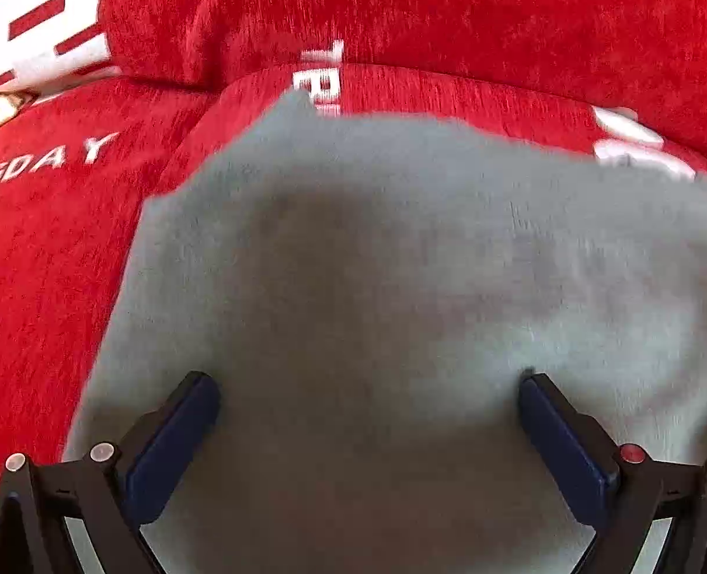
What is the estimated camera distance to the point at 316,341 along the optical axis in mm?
123

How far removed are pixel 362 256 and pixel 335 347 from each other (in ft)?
0.12

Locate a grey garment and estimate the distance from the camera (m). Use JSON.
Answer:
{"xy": [421, 254], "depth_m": 0.141}

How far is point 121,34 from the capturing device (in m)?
0.17

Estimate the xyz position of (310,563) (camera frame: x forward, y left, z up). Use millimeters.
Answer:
(91, 15, -90)

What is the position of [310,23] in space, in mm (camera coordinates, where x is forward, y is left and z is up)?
(187, 30, 170)

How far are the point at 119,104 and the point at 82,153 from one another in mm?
62

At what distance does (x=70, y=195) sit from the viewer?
18.1 cm

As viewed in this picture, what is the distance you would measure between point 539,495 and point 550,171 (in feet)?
0.53

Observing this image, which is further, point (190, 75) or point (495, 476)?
point (190, 75)

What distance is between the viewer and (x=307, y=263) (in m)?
0.14

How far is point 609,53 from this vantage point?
0.16 m

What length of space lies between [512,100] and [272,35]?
0.17 metres

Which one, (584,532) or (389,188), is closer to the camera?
(584,532)

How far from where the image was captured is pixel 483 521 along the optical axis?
0.10m

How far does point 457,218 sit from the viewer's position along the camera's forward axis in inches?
5.87

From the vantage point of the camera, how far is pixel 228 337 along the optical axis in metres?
0.12

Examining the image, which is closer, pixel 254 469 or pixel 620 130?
pixel 254 469
